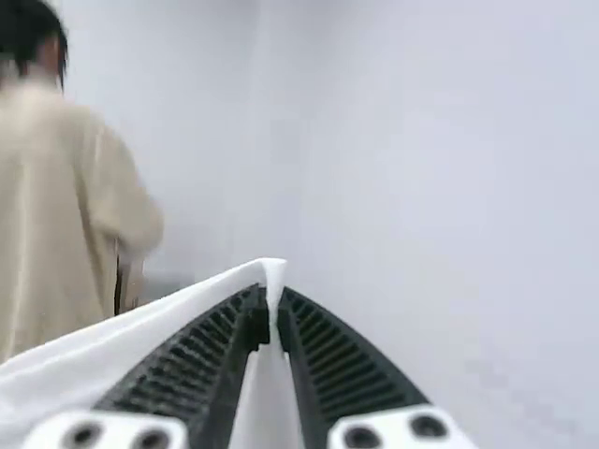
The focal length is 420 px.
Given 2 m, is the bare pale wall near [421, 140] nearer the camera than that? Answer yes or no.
Yes
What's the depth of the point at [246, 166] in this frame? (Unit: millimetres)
About 1309 mm
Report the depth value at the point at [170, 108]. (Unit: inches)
About 52.0 in
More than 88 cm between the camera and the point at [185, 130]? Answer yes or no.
Yes
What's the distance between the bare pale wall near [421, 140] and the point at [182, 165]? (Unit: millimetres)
About 844 mm
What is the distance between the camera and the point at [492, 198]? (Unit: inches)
About 23.1 in
